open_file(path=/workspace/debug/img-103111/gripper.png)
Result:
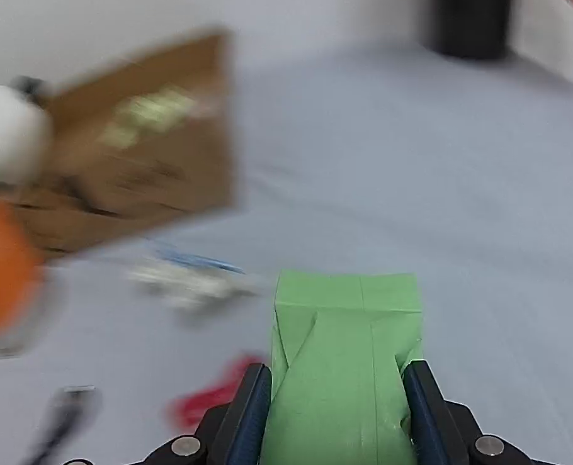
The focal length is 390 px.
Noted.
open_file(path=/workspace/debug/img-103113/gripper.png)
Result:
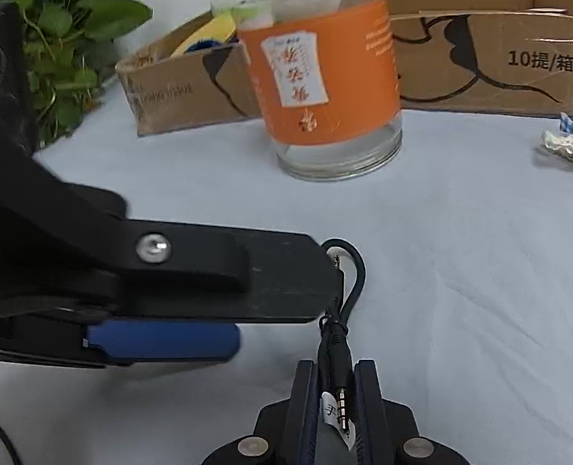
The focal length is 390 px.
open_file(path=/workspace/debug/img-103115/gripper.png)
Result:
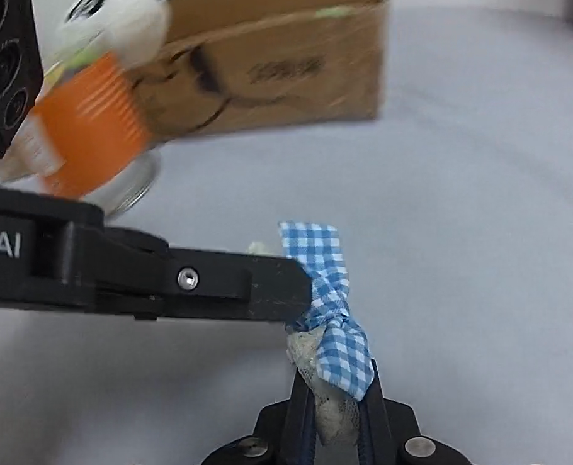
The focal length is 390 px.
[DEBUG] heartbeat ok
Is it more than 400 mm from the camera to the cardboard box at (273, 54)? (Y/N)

N

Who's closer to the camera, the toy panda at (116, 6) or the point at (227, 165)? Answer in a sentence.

Between the toy panda at (116, 6) and the point at (227, 165), the lens is nearest to the point at (227, 165).

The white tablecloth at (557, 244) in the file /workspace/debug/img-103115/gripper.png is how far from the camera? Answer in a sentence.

Seen from the camera, the white tablecloth at (557, 244) in the file /workspace/debug/img-103115/gripper.png lies at a depth of 156 mm.

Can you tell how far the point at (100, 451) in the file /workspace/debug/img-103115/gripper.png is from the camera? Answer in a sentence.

The point at (100, 451) in the file /workspace/debug/img-103115/gripper.png is at a depth of 138 mm.

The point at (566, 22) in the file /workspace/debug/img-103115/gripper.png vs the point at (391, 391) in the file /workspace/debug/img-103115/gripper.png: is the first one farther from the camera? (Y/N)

Y

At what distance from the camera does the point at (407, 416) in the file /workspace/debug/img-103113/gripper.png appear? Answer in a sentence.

The estimated depth of the point at (407, 416) in the file /workspace/debug/img-103113/gripper.png from the camera is 85 mm.

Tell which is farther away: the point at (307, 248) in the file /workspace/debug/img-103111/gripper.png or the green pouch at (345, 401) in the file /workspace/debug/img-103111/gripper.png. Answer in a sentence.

Of the point at (307, 248) in the file /workspace/debug/img-103111/gripper.png and the green pouch at (345, 401) in the file /workspace/debug/img-103111/gripper.png, the more remote from the camera is the point at (307, 248) in the file /workspace/debug/img-103111/gripper.png.

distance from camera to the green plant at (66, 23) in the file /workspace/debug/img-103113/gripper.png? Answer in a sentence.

The green plant at (66, 23) in the file /workspace/debug/img-103113/gripper.png has a depth from the camera of 488 mm.

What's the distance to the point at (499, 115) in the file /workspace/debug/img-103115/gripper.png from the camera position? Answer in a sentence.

The distance from the camera to the point at (499, 115) in the file /workspace/debug/img-103115/gripper.png is 236 mm.

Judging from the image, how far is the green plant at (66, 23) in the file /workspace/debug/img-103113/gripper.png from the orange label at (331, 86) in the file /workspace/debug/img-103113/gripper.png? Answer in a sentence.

The estimated distance from the orange label at (331, 86) in the file /workspace/debug/img-103113/gripper.png to the green plant at (66, 23) in the file /workspace/debug/img-103113/gripper.png is 552 mm.

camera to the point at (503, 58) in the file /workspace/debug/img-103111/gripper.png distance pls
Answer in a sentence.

Measured from the camera, the point at (503, 58) in the file /workspace/debug/img-103111/gripper.png is 431 mm away.

